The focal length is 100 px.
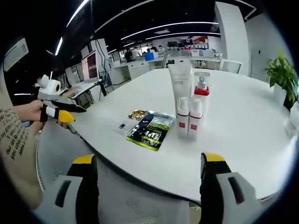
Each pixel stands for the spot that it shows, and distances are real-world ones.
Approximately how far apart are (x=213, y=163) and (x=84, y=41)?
2.555ft

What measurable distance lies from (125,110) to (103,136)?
16.7cm

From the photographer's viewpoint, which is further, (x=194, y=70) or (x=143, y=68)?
(x=143, y=68)

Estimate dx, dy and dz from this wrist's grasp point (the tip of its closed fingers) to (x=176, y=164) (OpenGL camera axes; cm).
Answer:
(5.4, -6.8, -7.3)

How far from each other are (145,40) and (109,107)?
5766 mm

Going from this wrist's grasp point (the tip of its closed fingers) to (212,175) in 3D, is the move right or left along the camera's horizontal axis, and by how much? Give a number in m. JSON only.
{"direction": "right", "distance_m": 0.039}

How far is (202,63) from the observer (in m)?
3.702

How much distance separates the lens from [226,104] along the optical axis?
1.103 feet

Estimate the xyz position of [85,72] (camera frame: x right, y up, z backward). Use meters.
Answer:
(-0.575, 0.362, -0.715)

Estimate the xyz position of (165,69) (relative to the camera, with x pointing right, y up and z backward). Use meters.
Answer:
(0.218, 0.530, -1.127)

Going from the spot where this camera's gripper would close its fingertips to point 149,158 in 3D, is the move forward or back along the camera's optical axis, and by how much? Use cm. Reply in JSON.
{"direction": "forward", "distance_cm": 10.1}

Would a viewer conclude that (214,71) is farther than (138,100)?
Yes

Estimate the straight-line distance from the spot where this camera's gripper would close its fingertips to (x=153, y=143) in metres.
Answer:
0.142

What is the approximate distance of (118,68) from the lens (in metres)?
3.540

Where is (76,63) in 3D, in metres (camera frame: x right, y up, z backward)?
(-3.777, 2.519, -3.613)

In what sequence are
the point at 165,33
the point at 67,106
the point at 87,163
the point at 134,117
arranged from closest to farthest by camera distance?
the point at 87,163 → the point at 67,106 → the point at 134,117 → the point at 165,33

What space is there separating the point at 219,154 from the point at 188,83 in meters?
0.201

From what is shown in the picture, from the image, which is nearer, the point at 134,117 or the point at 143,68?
the point at 134,117

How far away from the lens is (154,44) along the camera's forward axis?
4.770m

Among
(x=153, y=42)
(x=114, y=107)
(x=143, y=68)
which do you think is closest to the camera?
(x=114, y=107)

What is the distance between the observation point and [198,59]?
6.523ft

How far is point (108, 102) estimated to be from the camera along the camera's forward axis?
1.924ft

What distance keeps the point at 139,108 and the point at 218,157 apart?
15.68 inches

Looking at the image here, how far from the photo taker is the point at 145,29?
3.635 metres

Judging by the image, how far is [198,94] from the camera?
0.207 meters

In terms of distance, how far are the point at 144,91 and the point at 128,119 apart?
0.268 meters

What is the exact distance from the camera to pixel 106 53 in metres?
3.783
